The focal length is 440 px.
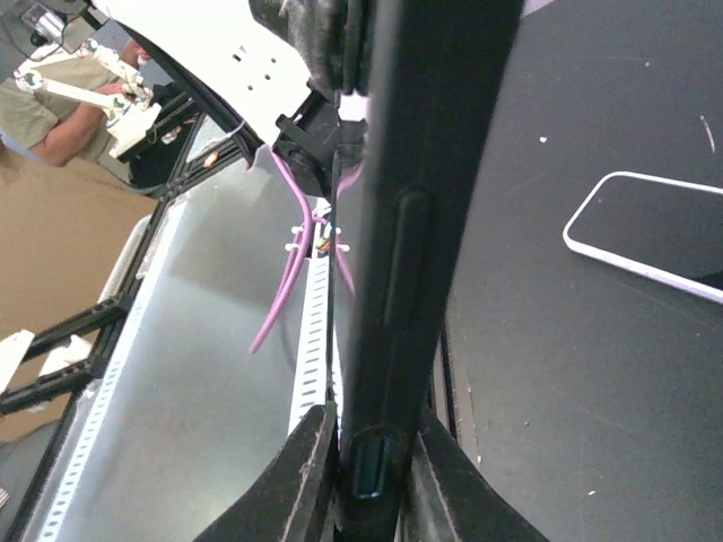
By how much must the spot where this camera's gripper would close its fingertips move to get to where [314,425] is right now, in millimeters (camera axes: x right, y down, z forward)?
(-10, -6, -16)

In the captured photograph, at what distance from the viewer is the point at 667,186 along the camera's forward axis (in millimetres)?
333

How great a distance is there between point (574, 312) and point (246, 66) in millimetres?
336

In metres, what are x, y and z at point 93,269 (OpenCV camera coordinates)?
(-1.518, -0.018, 2.524)

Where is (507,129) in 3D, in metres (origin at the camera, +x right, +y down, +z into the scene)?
(0.161, -0.153, 0.470)

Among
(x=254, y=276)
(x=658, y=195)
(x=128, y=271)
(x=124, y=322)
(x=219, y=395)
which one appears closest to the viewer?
(x=658, y=195)

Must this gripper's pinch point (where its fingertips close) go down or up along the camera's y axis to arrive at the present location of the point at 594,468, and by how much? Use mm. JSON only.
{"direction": "down", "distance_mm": 83}

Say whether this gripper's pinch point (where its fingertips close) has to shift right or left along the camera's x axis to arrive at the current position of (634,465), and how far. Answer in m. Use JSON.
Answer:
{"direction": "right", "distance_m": 0.156}

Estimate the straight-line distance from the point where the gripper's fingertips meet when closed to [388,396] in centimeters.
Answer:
3.1

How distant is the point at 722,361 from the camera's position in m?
0.255

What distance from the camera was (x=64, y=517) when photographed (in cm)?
51.8

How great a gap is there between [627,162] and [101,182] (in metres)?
3.038

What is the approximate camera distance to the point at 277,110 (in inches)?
15.42

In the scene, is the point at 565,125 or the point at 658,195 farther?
the point at 565,125

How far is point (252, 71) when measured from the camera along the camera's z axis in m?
0.385

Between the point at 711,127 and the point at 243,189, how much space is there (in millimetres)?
625

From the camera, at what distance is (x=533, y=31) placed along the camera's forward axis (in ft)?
1.786

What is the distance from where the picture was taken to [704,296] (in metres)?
0.277

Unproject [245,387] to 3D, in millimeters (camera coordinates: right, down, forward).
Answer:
(-118, 123, 469)

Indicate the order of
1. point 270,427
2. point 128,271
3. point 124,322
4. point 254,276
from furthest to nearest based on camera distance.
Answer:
point 128,271, point 124,322, point 254,276, point 270,427

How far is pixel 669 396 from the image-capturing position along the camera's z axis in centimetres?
25.9

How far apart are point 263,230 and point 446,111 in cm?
61.0

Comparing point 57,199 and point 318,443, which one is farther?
point 57,199

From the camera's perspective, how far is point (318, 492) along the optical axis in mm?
67

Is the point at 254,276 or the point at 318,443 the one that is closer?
the point at 318,443

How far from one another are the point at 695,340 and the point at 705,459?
7.0cm

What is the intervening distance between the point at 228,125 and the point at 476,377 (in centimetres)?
62.9
